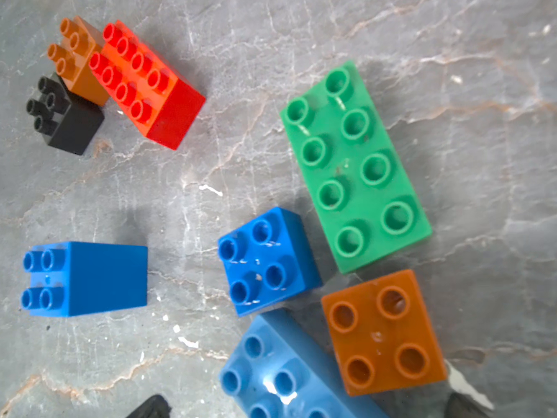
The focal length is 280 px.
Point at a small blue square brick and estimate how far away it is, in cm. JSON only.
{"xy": [264, 252], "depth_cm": 11.0}
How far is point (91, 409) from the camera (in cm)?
17.2
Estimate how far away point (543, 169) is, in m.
0.091
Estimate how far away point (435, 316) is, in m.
0.101
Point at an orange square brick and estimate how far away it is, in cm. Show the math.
Location: (389, 355)
Opposite edges: (335, 351), (430, 323)
Apparent span = sqrt((430 - 335)**2 + (351 - 323)**2) = 99 px
Real span ~ 3.1 cm
Distance = focal length * real span / apparent span = 280 * 3.1 / 99 = 8.8 cm
